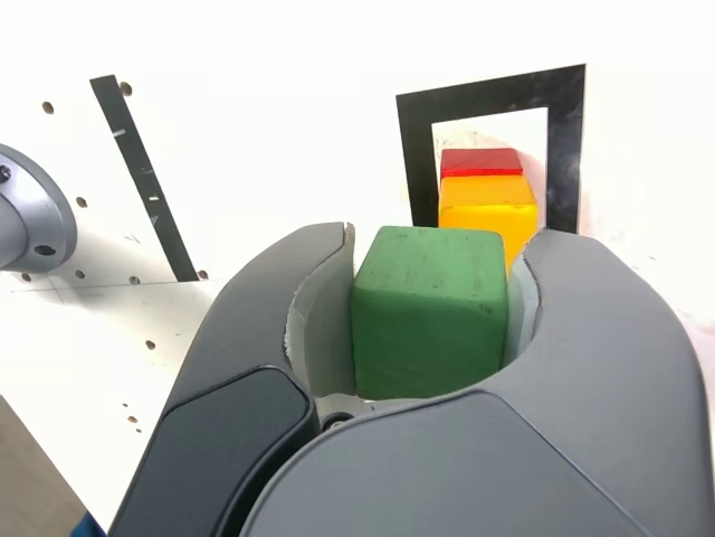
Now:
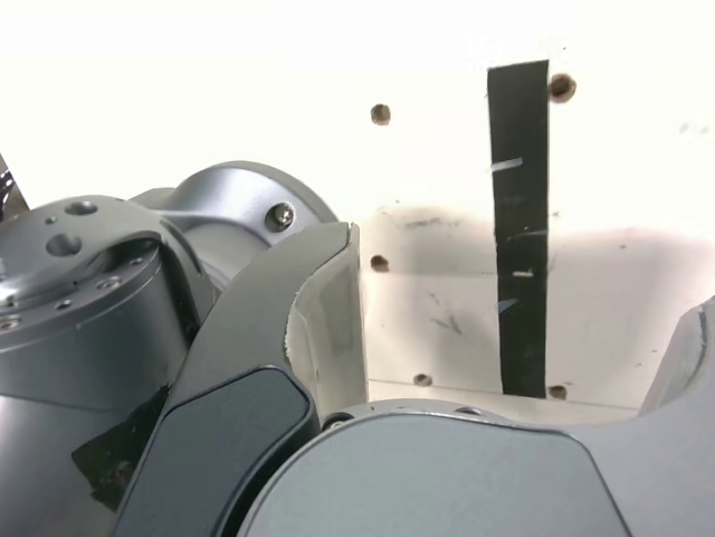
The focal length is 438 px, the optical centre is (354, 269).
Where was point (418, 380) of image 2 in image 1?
[132, 281]
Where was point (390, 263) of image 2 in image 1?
[86, 201]
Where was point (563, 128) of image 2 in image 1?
[135, 109]
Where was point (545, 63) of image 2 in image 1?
[113, 76]
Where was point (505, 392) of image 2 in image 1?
[178, 280]
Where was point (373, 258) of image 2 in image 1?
[77, 199]
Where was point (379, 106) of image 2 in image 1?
[46, 103]
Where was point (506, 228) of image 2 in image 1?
[134, 170]
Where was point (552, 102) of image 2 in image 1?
[124, 96]
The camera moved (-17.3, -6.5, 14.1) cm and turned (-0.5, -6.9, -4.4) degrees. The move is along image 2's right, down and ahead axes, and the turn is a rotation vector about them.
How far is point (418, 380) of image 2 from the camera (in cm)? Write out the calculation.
Same point in image 1: (132, 281)
Lens distortion: small
Corrected for the turn = (132, 281) rotated by (0.5, 6.9, 4.4) degrees = (195, 262)
Disparity in x = 195 − 418 = -223 px
Pixels from centre = 195 − 354 = -159 px
Depth = (focal length × move right − pixels from centre × move ahead) / disparity = (438 × (-17.3) − (-159) × 14.1) / (-223) = (-7577.4 − (-2241.9)) / (-223) = -5335.5 / (-223) = 23.9 cm
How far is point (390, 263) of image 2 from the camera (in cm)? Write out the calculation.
Same point in image 1: (86, 201)
Lens distortion: small
Corrected for the turn = (86, 201) rotated by (0.5, 6.9, 4.4) degrees = (159, 184)
Disparity in x = 159 − 390 = -231 px
Pixels from centre = 159 − 354 = -195 px
Depth = (focal length × move right − pixels from centre × move ahead) / disparity = (438 × (-17.3) − (-195) × 14.1) / (-231) = (-7577.4 − (-2749.5)) / (-231) = -4827.9 / (-231) = 20.9 cm
